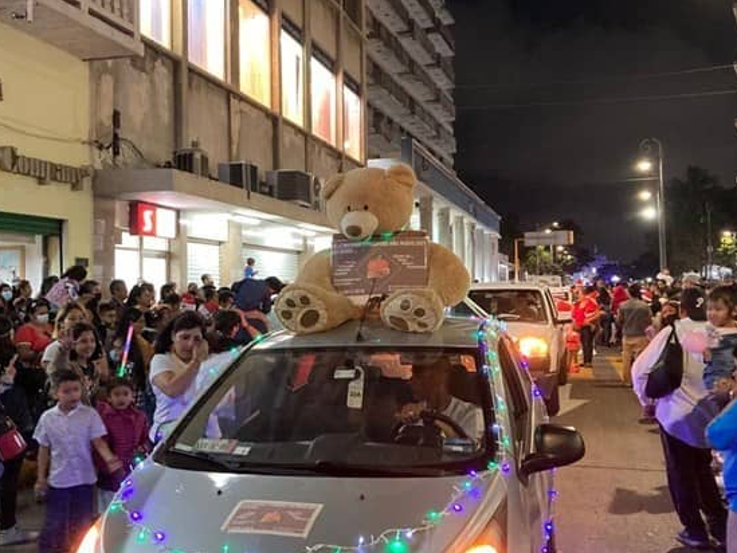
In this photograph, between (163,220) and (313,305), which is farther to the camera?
(163,220)

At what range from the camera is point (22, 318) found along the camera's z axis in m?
8.79

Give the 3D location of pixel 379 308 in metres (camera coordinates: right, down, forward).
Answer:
(0.06, 0.19, 4.66)

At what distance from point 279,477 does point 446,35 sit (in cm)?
6437

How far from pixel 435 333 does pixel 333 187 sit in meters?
1.90

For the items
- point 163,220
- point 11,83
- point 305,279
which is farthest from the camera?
point 163,220

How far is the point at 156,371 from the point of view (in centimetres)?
553

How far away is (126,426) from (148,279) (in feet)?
31.9

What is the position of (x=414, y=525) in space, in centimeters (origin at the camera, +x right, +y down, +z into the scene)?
(16, 88, 279)

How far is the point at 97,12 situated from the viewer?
11.4 metres

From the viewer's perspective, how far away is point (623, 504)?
21.8 feet

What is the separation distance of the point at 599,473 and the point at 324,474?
5.17 m

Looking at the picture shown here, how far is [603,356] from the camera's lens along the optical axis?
1947 centimetres

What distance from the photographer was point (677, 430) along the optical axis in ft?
18.0

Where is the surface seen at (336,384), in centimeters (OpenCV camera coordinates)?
(-16, 54, 395)

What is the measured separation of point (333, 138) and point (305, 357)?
22.2 meters

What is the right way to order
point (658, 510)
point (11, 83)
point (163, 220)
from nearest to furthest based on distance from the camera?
point (658, 510)
point (11, 83)
point (163, 220)

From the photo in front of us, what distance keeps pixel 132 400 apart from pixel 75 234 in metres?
7.18

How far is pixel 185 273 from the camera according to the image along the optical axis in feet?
52.8

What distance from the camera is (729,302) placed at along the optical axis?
5690mm

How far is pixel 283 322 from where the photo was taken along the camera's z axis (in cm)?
447

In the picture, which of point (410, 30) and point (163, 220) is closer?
point (163, 220)
